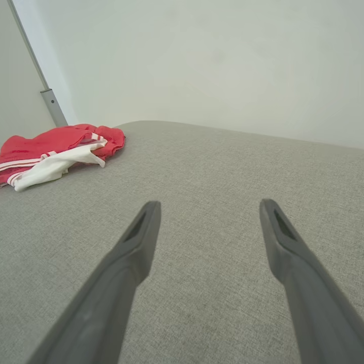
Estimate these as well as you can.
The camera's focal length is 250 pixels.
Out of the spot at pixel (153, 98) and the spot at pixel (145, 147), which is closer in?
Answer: Looks like the spot at pixel (145, 147).
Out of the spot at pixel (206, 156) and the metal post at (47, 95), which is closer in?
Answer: Looks like the spot at pixel (206, 156).
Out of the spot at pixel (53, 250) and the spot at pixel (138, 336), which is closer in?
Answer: Looks like the spot at pixel (138, 336).
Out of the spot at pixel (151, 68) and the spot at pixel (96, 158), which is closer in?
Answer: Looks like the spot at pixel (96, 158).
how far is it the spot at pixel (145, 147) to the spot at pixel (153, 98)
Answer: Roughly 37.6 centimetres in a straight line.
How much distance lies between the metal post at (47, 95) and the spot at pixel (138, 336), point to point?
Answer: It comes to 103.2 centimetres.
